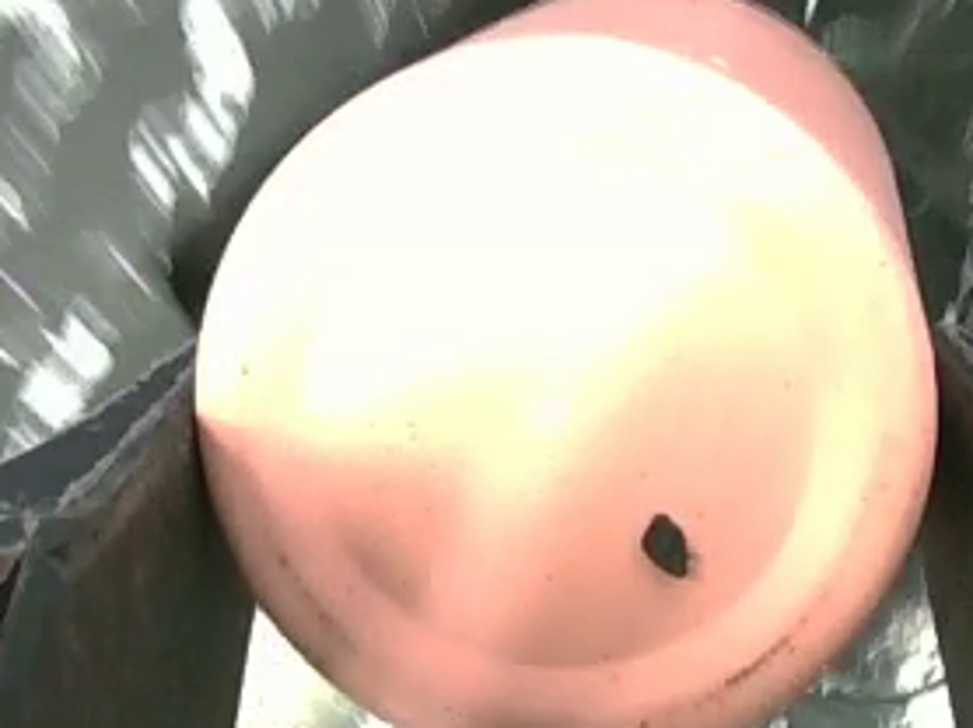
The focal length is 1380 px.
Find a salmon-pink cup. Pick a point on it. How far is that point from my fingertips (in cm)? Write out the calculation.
Where the fingertips would meet: pixel (596, 355), depth ≈ 14.9 cm
Salmon-pink cup: pixel (565, 362), depth ≈ 10.9 cm
Forward = object depth - fingertip depth = 10.9 - 14.9 = -4.0 cm
Right of the fingertips ≈ -0.2 cm
Down from the fingertips ≈ -0.5 cm
Distance = sqrt(forward^2 + right^2 + down^2) = sqrt((-4.0)^2 + (-0.2)^2 + (-0.5)^2) = 4.0 cm
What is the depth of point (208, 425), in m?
0.114
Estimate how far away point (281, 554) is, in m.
0.112
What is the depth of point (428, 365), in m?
0.110
